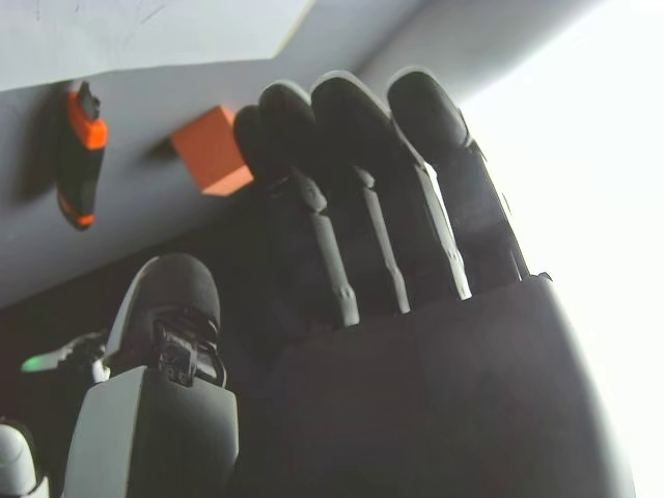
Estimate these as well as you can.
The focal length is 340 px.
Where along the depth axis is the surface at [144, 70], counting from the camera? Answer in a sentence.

The camera sees the surface at [144, 70] at a depth of 8.0 inches.

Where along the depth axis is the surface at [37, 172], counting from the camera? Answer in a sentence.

The camera sees the surface at [37, 172] at a depth of 9.3 inches.

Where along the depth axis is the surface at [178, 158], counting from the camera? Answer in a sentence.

The camera sees the surface at [178, 158] at a depth of 13.9 inches.

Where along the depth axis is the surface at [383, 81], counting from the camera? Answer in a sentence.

The camera sees the surface at [383, 81] at a depth of 15.3 inches.

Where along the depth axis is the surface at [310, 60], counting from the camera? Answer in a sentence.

The camera sees the surface at [310, 60] at a depth of 12.1 inches.

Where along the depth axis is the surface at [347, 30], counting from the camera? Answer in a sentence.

The camera sees the surface at [347, 30] at a depth of 11.5 inches.

